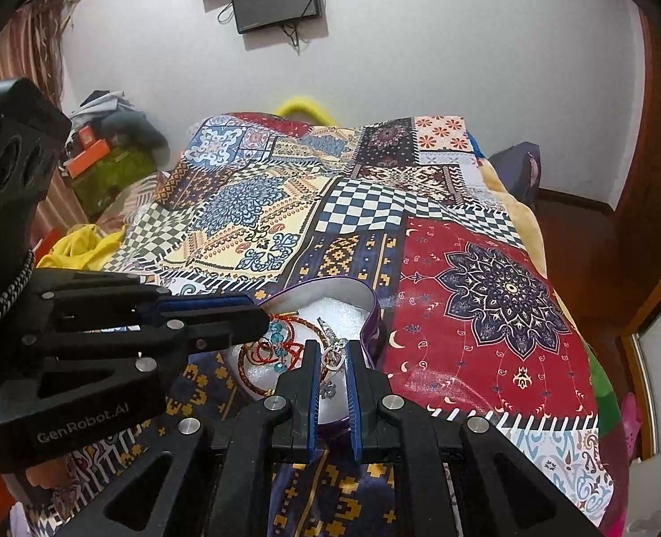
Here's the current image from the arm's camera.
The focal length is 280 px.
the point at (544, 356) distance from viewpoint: 13.4 cm
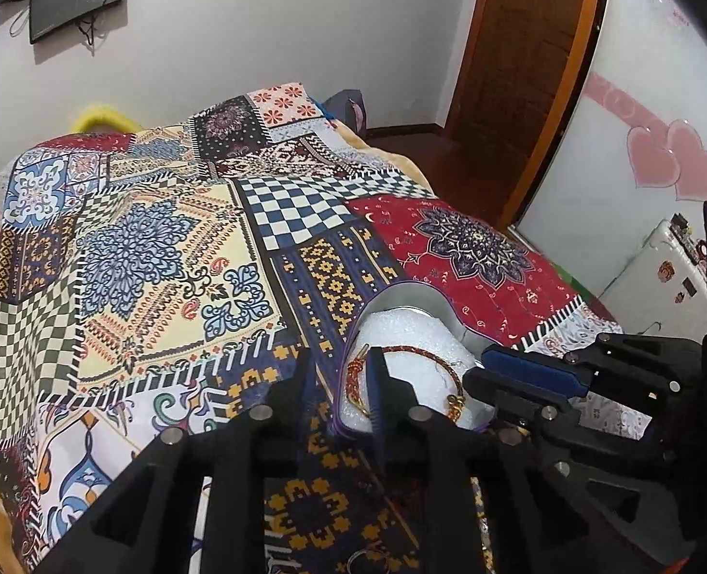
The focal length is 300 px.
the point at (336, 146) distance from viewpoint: 50.8 cm
